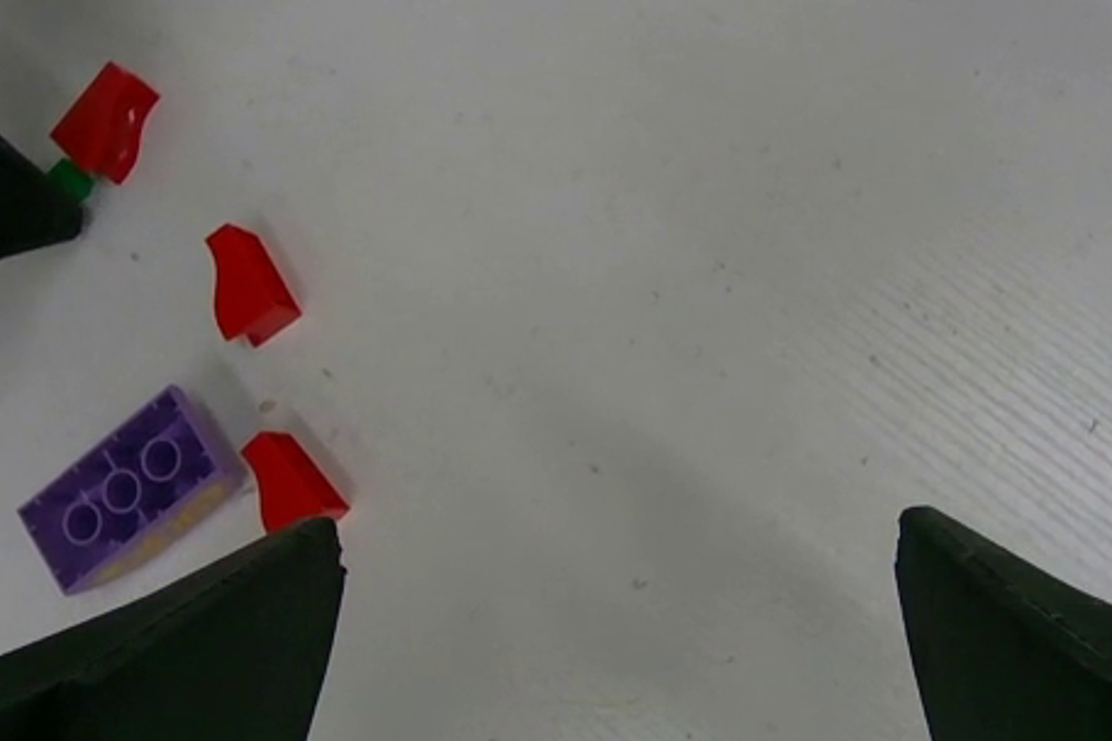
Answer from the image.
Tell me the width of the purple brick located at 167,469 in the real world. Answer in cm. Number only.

3.6

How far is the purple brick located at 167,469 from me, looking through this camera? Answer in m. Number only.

0.284

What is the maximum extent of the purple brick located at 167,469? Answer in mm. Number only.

65

